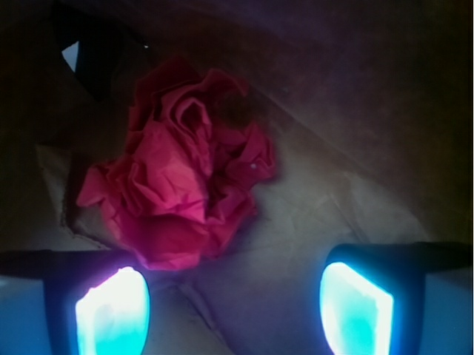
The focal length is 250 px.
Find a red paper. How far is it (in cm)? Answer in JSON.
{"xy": [175, 200], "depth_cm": 6.0}
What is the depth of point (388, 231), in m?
0.09
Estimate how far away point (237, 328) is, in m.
0.09
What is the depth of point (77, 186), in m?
0.09
